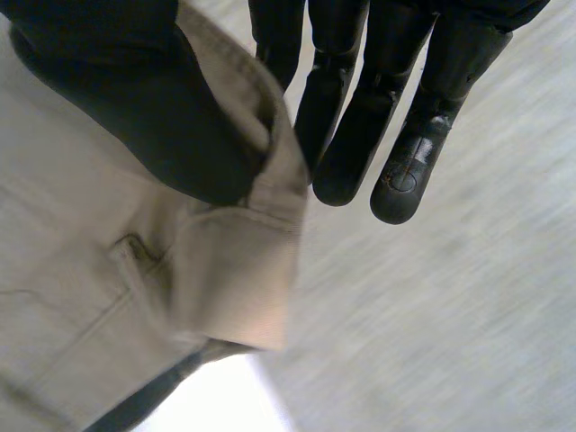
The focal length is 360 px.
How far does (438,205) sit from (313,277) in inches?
9.37

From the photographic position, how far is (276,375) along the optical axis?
61.3 cm

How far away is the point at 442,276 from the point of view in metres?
0.548

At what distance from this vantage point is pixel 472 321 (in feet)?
1.719

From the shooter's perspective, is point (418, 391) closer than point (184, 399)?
No

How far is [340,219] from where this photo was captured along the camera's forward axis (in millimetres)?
618

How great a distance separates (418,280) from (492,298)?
10.5 cm

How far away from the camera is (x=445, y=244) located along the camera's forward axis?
55.4cm

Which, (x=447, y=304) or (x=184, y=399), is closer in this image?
(x=184, y=399)

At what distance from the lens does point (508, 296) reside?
51.4 cm

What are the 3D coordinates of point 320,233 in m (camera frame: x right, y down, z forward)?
(0.063, 0.036, 0.626)

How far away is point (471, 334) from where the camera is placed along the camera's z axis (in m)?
0.522

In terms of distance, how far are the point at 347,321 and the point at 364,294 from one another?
53 mm

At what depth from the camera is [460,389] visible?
51.5 centimetres

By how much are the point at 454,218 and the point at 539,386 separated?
0.256m

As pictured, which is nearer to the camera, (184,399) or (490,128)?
(184,399)

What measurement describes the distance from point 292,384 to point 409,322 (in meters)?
0.225

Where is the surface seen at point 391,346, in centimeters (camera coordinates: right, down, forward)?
(16.8, 21.0, 55.8)

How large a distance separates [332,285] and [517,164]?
34.6 cm

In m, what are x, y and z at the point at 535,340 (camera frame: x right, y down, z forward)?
(0.354, 0.180, 0.494)

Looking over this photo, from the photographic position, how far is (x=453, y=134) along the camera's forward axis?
57.5cm
